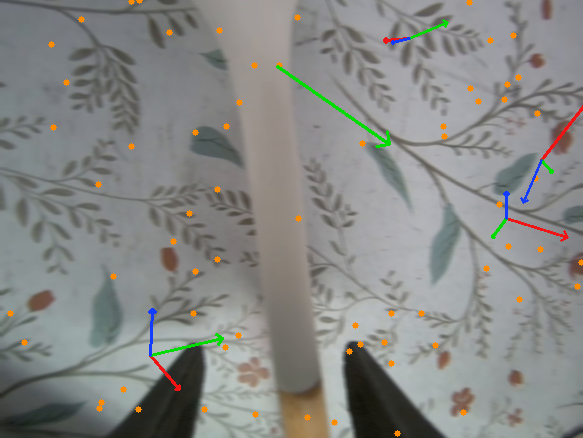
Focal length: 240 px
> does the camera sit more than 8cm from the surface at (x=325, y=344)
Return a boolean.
true
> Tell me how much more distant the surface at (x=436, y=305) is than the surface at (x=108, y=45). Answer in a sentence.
Along the viewing axis, the surface at (x=436, y=305) lies beyond the surface at (x=108, y=45) by 4.7cm.
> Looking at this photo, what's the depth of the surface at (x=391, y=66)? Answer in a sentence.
Seen from the camera, the surface at (x=391, y=66) lies at a depth of 11.7cm.
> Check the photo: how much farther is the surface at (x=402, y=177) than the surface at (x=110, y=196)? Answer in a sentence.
Depth-wise, the surface at (x=402, y=177) exceeds the surface at (x=110, y=196) by 2.7cm.
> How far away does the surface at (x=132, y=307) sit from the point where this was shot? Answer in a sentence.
Seen from the camera, the surface at (x=132, y=307) lies at a depth of 10.5cm.
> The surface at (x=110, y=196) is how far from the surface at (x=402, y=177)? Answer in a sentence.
The distance of the surface at (x=402, y=177) from the surface at (x=110, y=196) is about 13.4cm.
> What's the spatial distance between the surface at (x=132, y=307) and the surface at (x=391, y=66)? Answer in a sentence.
The surface at (x=391, y=66) lies at a distance from the surface at (x=132, y=307) of about 15.7cm.
